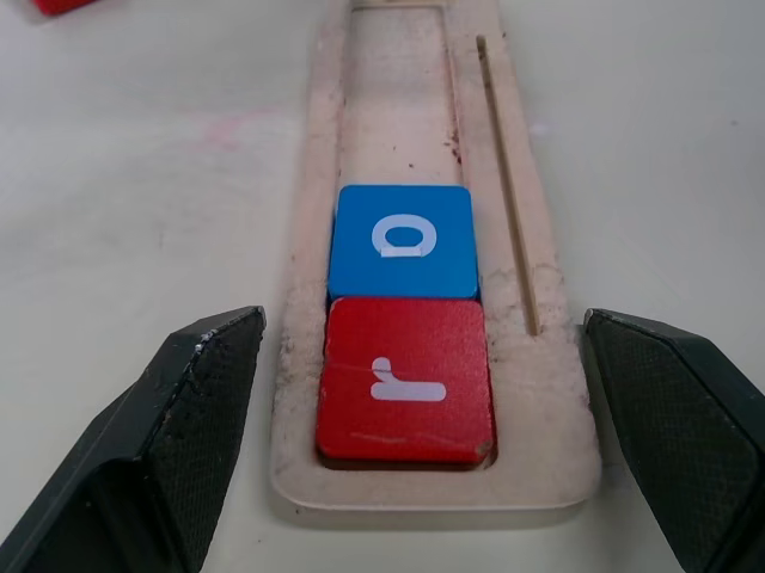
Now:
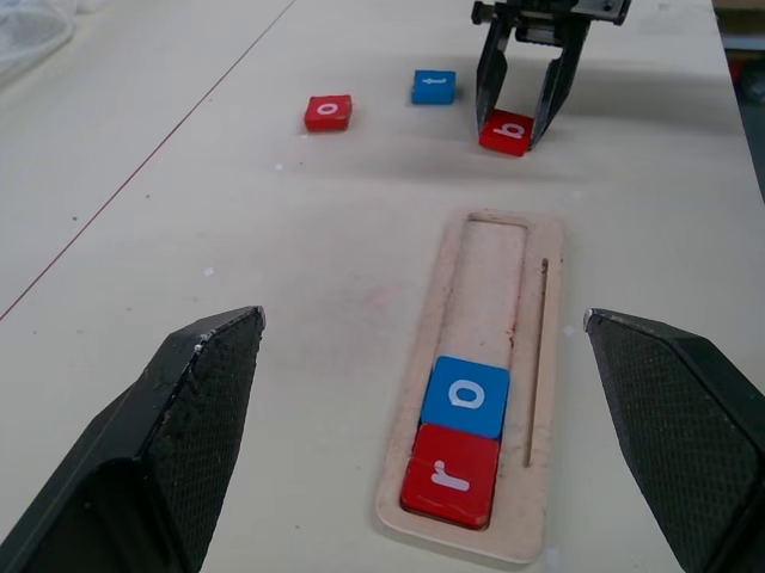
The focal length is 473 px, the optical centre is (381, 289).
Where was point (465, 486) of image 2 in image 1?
[438, 392]
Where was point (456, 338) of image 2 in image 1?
[365, 165]
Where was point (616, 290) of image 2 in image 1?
[589, 67]
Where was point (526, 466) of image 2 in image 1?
[534, 334]
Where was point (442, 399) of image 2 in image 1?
[363, 251]
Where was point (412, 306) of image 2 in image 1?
[284, 131]
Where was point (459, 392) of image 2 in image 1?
[391, 234]
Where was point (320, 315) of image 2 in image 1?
[123, 171]
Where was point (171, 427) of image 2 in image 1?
on the gripper
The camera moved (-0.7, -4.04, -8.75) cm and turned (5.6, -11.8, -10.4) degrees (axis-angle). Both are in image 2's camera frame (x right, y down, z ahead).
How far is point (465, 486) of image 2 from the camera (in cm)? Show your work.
In image 1: (438, 392)
Lens distortion: small
Without the rotation = (438, 392) rotated by (-5.6, 11.8, 10.4) degrees = (518, 466)
Disparity in x = 518 - 465 = 53 px
Pixels from centre = 518 - 381 = 137 px
Depth = (focal length · move right - pixels from centre · move ahead) / disparity = (473 · (-0.7) - 137 · (-8.75)) / 53 = (-331.1 - (-1198.75)) / 53 = 867.65 / 53 = 16.4 cm
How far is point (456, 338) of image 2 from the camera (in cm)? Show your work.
In image 1: (365, 165)
Lens distortion: small
Without the rotation = (365, 165) rotated by (-5.6, 11.8, 10.4) degrees = (481, 219)
Disparity in y = 219 - 338 = -119 px
Pixels from centre = 219 - 289 = -70 px
Depth = (focal length · move down - pixels from centre · move ahead) / disparity = (473 · (-4.04) - (-70) · (-8.75)) / (-119) = (-1910.92 - 612.5) / (-119) = -2523.42 / (-119) = 21.2 cm
